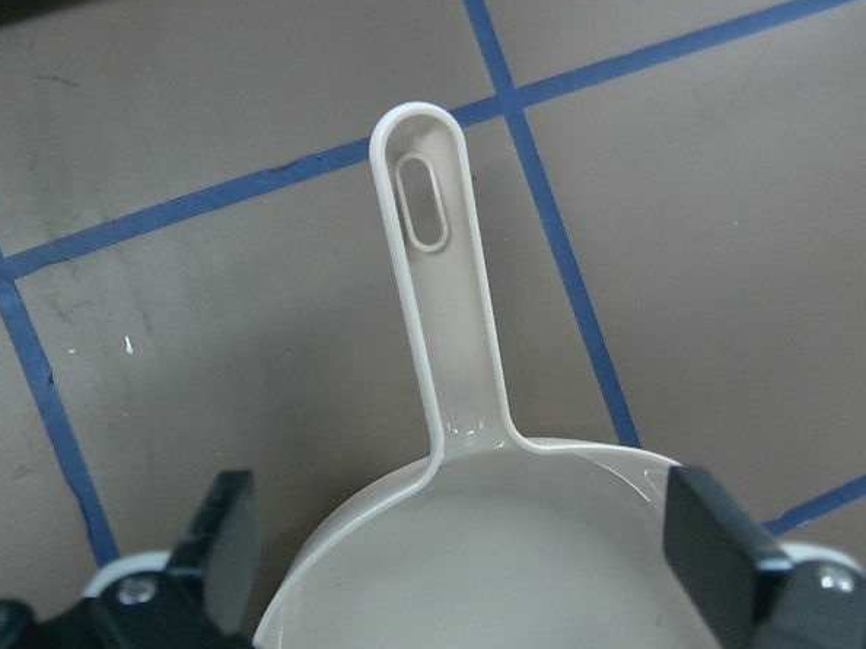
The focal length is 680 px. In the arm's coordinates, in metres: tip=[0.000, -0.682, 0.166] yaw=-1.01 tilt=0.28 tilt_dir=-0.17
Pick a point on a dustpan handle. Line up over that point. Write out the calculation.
Dustpan handle: pixel (439, 336)
Going straight down, the gripper lands at: (380, 395)
Error right in the image: about 0.028 m
Error up in the image: about 0.026 m
Image right, in the arm's axes = (cos(yaw), sin(yaw)) = (cos(-1.01), sin(-1.01)) = (0.532, -0.847)
Image up, in the arm's axes = (-sin(yaw), cos(yaw)) = (0.847, 0.532)
Move = error right * image right + error up * image up = 0.028 * (0.532, -0.847) + 0.026 * (0.847, 0.532) = (0.037, -0.010) m
Goal = tip + move = (0.000, -0.682) + (0.037, -0.010) = (0.037, -0.692) m
Length of the move = sqrt(0.037^2 + (-0.010)^2) = 0.038 m
Lined up before moving (within 0.02 m)? 0.038 >= 0.02, so no
